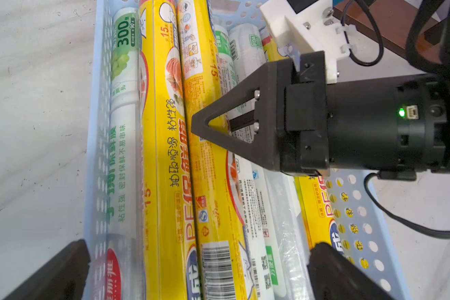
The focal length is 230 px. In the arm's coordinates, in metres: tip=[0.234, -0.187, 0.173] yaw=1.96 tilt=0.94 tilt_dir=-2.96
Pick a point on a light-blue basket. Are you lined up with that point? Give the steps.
Light-blue basket: at (238, 0)
Spot straight below the gripper: (172, 249)
Offset right in the image ≈ 0.066 m
Offset up in the image ≈ 0.257 m
Image right, in the arm's axes = (cos(yaw), sin(yaw)) = (cos(1.96), sin(1.96)) = (-0.379, 0.925)
Image up, in the arm's axes = (-sin(yaw), cos(yaw)) = (-0.925, -0.379)
Move = offset right * image right + offset up * image up = 0.066 * (-0.379, 0.925) + 0.257 * (-0.925, -0.379) = (-0.263, -0.036) m
Goal = tip + move = (0.234, -0.187) + (-0.263, -0.036) = (-0.029, -0.223) m
Length of the move = sqrt((-0.263)^2 + (-0.036)^2) = 0.265 m
Lined up (within 0.02 m)? 0.265 >= 0.02, so no
